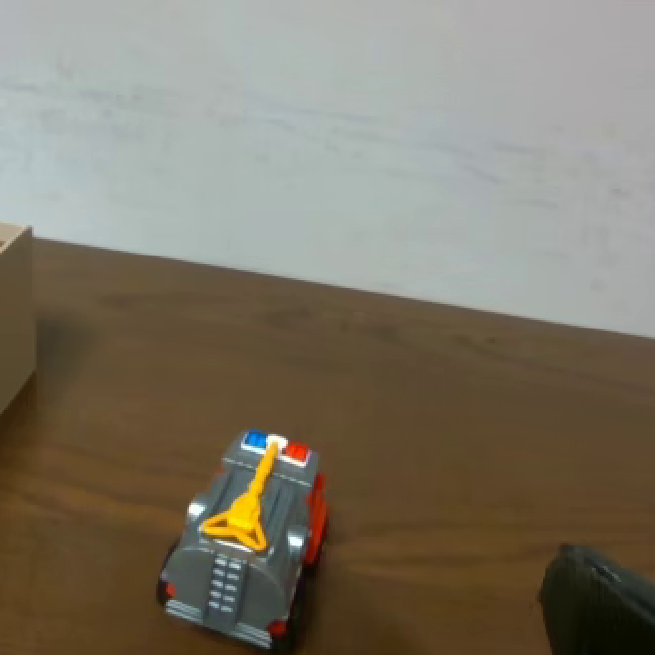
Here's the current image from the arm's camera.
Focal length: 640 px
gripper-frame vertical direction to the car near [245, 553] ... down
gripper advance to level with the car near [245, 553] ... 11.4 cm
